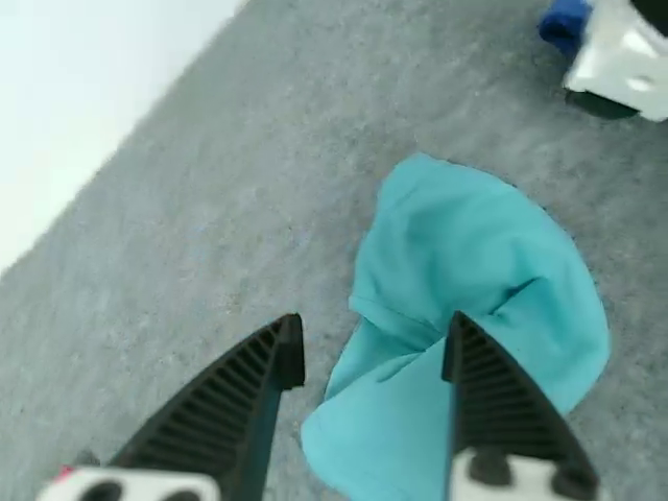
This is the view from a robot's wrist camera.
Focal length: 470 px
Of the surface at (607, 442) and the surface at (558, 73), which sits deeper in the scene? Answer: The surface at (558, 73) lies farther out.
Can you measure the surface at (558, 73) to the surface at (98, 318)? Answer: Roughly 42.8 cm.
Now find how far the surface at (410, 148) is from the surface at (181, 177). Answer: Best guess: 21.4 cm.
is the surface at (98, 318) behind the surface at (2, 46) depth-wise Answer: yep
Is the gap between the camera and the surface at (99, 165) smaller than 77 cm? Answer: yep
